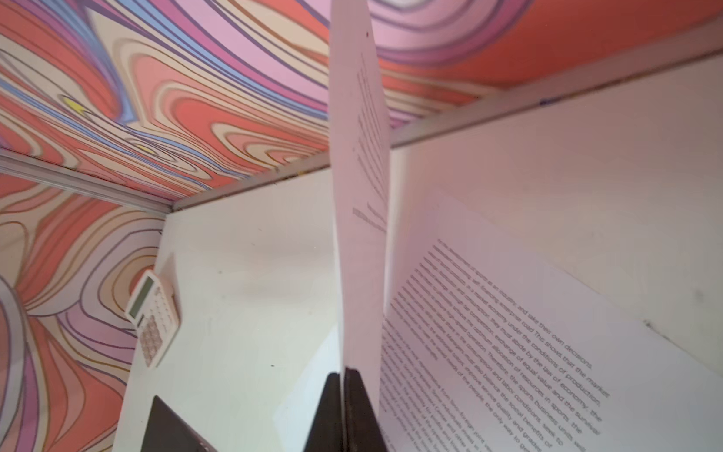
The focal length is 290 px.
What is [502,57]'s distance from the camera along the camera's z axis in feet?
0.819

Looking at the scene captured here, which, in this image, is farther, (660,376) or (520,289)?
(520,289)

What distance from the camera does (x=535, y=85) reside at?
10.30 inches

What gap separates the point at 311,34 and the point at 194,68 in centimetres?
14.1

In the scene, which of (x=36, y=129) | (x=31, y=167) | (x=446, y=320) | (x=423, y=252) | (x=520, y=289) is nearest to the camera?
(x=520, y=289)

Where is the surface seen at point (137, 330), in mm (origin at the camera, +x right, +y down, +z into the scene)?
(-457, 200, 564)

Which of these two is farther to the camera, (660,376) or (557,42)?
(557,42)

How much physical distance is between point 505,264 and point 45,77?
21.01 inches

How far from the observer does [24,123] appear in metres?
0.419

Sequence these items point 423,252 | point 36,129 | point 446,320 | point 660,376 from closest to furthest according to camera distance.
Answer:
1. point 660,376
2. point 446,320
3. point 423,252
4. point 36,129

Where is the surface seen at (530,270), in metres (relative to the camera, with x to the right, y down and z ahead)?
(0.120, 0.030, 0.220)

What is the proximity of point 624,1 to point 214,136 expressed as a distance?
1.451 feet

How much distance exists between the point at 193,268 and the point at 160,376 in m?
0.192

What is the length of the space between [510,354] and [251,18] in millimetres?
317

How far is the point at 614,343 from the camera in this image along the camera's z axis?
187 mm

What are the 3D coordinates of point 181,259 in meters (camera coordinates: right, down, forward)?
(-0.374, 0.065, 0.577)

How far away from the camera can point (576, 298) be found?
7.96 inches

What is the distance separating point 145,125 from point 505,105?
466 millimetres

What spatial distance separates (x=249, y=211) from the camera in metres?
0.463

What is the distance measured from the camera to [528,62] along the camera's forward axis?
25.2 cm

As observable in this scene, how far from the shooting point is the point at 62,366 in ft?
1.847

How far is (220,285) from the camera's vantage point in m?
0.465

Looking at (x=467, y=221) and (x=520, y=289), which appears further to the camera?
(x=467, y=221)
